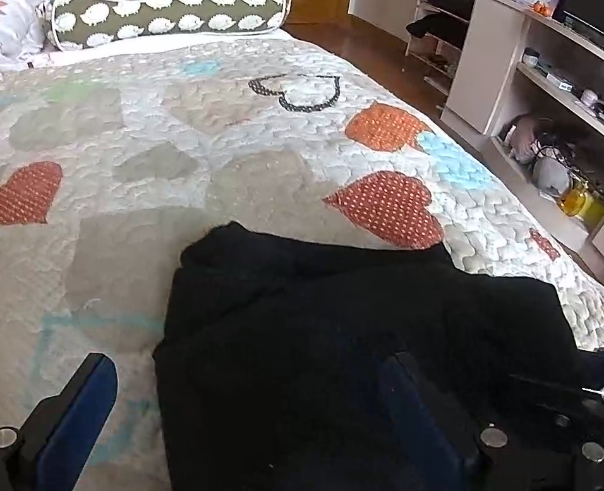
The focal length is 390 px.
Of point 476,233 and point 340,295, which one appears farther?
point 476,233

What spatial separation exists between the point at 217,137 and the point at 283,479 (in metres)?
0.29

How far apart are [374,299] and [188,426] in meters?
0.10

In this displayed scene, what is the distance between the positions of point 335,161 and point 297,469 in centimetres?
25.5

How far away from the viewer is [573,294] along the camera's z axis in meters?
0.28

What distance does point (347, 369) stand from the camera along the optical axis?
15.7cm

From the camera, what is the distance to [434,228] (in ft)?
0.97

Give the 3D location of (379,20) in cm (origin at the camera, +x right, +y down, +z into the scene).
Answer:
(64.8, -171.9, 261.2)

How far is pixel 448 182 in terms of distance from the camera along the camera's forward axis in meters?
0.35

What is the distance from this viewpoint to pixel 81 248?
0.23m

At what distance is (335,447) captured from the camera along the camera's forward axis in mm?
135

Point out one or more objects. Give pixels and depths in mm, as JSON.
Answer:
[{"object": "bed", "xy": [117, 217], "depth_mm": 256}]

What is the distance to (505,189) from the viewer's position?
0.39 metres

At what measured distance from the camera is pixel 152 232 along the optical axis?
0.822 feet

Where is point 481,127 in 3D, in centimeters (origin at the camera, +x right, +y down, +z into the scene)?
(78.6, -50.3, 150.5)

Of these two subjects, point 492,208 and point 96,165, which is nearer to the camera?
point 96,165

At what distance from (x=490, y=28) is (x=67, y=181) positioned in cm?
163.9
